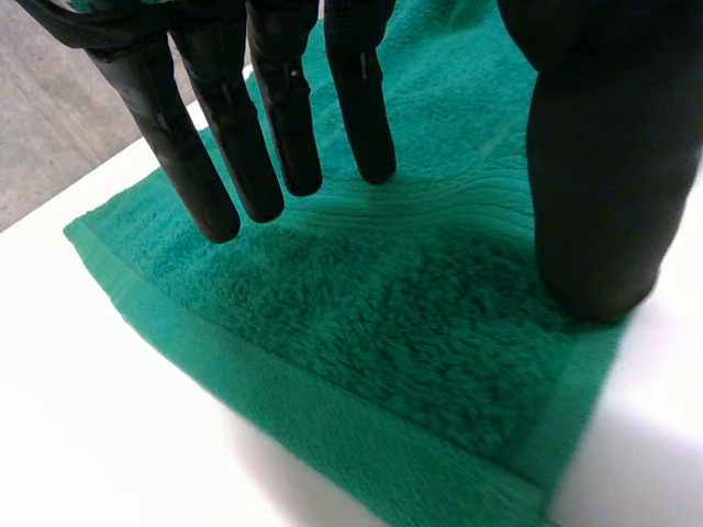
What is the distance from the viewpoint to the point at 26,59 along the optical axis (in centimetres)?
56.9

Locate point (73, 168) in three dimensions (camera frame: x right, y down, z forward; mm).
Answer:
(-407, -144, 622)

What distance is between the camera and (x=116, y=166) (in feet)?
1.999

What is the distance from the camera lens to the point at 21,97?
0.571 m

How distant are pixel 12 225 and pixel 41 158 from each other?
10.2cm

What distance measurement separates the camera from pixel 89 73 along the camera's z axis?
61.8 cm

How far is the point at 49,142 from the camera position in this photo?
600 millimetres

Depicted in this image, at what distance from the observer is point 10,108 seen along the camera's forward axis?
56.6 centimetres

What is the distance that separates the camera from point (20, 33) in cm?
56.0

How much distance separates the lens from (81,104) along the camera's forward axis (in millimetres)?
617

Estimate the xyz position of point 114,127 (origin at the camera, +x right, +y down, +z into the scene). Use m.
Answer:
(-0.362, -0.212, 0.651)
